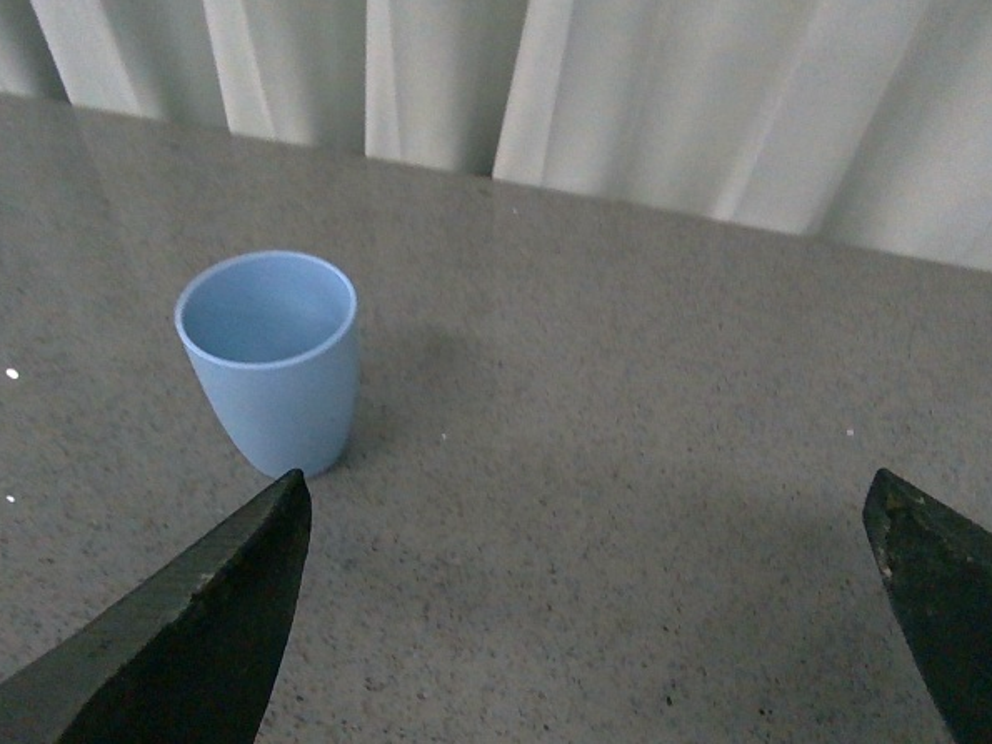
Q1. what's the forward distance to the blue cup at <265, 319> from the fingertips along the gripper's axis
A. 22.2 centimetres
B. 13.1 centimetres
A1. A

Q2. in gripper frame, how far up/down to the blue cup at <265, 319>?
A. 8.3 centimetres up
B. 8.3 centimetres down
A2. B

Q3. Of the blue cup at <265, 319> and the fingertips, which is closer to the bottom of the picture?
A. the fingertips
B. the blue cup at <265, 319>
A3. A

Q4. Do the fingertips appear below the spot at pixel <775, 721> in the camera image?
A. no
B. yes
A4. A

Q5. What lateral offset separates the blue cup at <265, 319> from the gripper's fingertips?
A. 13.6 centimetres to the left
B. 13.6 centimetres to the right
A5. A

